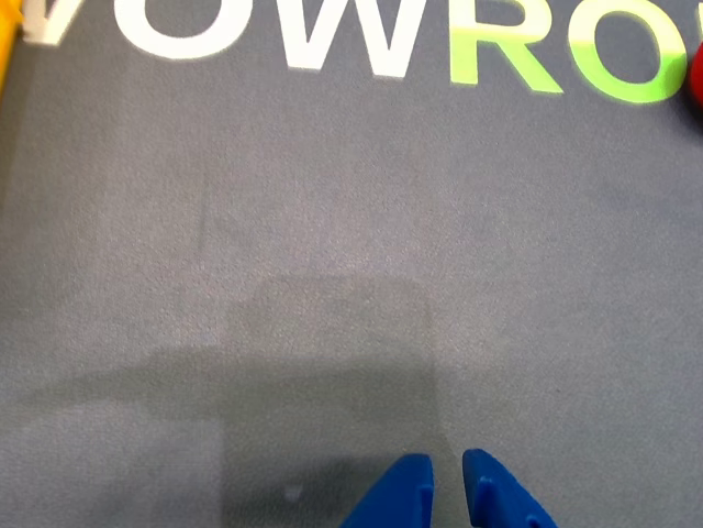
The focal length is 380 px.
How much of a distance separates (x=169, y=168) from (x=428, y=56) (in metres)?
0.085

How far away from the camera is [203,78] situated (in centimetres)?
11.1

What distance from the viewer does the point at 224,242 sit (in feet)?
0.332

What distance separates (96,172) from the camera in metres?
0.102

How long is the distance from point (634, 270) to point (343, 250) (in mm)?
83

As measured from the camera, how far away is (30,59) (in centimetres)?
10.8

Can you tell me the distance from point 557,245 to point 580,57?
0.066 m

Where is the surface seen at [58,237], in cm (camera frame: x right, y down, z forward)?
(-7.4, -0.8, 9.8)

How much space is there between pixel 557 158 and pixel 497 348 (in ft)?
0.198

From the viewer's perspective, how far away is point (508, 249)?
10.7 cm

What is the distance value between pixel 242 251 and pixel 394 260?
4.1 centimetres

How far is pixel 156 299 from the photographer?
9.6cm

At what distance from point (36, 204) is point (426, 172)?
0.345 ft

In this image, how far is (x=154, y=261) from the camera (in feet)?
0.323

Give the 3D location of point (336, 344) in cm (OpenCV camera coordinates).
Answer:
(-0.3, 1.9, 9.8)

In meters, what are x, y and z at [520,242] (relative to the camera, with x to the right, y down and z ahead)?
(0.048, -0.008, 0.108)

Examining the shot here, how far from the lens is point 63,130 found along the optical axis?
0.342 ft

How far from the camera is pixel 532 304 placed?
0.342 ft
